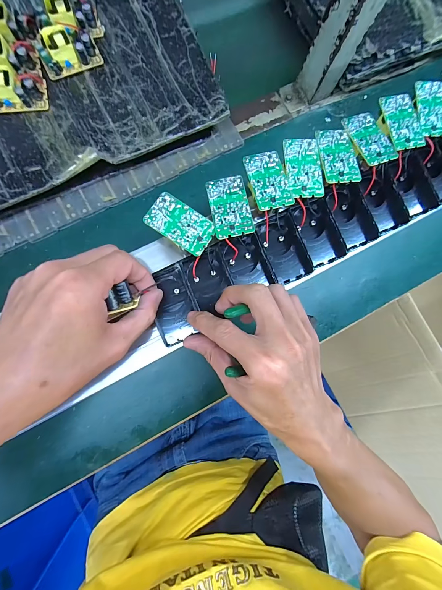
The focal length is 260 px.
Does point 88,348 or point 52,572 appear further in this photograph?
point 52,572

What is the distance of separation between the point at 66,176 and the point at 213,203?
0.579 ft

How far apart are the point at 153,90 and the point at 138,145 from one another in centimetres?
7.4

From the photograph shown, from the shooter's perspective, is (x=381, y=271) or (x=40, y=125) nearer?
(x=40, y=125)

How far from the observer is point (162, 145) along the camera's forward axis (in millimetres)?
306

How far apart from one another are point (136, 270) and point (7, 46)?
0.986ft

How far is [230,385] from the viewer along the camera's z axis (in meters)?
0.230

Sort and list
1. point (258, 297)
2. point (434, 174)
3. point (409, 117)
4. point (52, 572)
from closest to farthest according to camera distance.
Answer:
point (258, 297) < point (409, 117) < point (434, 174) < point (52, 572)

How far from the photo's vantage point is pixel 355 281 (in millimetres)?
354

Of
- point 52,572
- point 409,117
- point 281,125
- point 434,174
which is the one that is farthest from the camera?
point 52,572

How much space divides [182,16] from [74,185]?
0.250 m

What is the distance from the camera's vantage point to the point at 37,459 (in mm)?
299

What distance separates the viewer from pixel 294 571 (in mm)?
259

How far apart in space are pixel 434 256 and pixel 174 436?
484 mm

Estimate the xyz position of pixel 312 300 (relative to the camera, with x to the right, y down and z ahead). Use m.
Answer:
(0.123, 0.007, 0.347)

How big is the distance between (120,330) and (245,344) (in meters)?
0.096

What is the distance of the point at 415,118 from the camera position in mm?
283

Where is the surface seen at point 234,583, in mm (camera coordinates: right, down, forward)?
(13, 272, 243)

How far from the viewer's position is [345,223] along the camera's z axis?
300 millimetres

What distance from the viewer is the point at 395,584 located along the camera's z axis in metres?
0.220

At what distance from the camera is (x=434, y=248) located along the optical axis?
0.374 m

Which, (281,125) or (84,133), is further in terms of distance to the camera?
(281,125)

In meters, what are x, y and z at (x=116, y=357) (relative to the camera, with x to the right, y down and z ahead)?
(-0.079, 0.047, 0.194)
